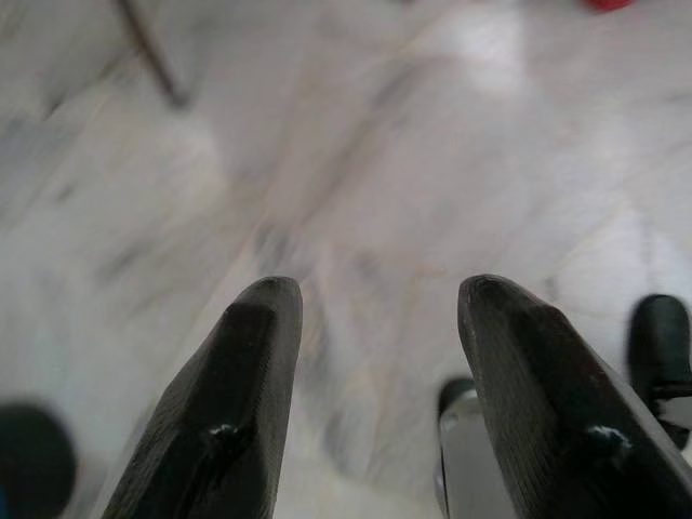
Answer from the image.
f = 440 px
Query: Which of pixel (467, 322) and pixel (70, 183) is the camera farther from?
Result: pixel (70, 183)
Query: Could you check if pixel (267, 491) is closer to the camera than 4 centimeters?
Result: No
Query: Determine whether pixel (468, 165) or pixel (120, 122) is closer to the camera.
Result: pixel (468, 165)
Query: Give the depth of pixel (39, 171) relative to the camera. I need it in cm.
Result: 87.0
Query: depth from camera for pixel (395, 136)
I need it in cm.
Result: 69.0
Query: How far is pixel (120, 122) away from pixel (395, 136), in cm?
Result: 53.4
